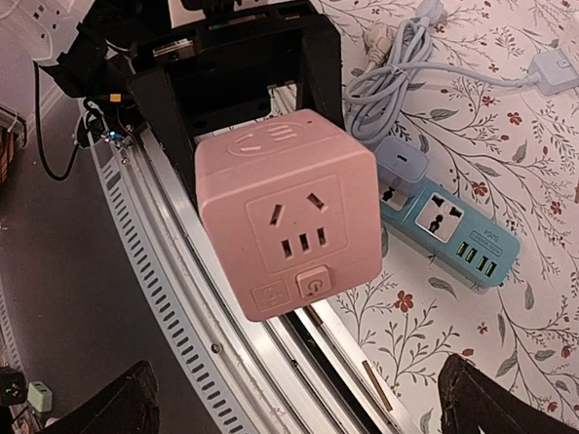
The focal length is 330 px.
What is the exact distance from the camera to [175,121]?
136 mm

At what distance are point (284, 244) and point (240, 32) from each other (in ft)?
0.34

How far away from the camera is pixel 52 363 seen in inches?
15.03

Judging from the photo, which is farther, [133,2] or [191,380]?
[191,380]

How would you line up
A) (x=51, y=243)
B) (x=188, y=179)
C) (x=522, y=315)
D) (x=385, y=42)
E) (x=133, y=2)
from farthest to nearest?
(x=51, y=243), (x=385, y=42), (x=522, y=315), (x=133, y=2), (x=188, y=179)

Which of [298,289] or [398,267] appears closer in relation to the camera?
[298,289]

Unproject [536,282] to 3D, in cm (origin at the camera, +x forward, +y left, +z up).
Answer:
(25.1, -23.4, -6.3)

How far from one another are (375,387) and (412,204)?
17.3 cm

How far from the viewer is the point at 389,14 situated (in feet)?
1.18

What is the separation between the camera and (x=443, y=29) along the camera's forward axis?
0.34 meters

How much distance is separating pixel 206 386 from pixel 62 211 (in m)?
0.35

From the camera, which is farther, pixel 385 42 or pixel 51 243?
pixel 51 243

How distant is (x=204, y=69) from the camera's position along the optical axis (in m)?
0.15

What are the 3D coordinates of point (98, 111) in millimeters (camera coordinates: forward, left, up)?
(451, 303, 165)

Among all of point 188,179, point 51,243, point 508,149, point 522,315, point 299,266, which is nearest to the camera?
point 299,266

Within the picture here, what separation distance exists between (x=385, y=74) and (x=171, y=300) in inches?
13.35

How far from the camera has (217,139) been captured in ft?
0.45

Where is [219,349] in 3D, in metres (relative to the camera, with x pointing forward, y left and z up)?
(0.315, 0.071, -0.135)

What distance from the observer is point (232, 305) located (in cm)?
32.8

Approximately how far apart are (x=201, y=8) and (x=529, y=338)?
35.1cm

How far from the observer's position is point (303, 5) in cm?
15.5

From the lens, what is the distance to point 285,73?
18.0 cm

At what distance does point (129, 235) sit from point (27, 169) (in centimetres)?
34.4
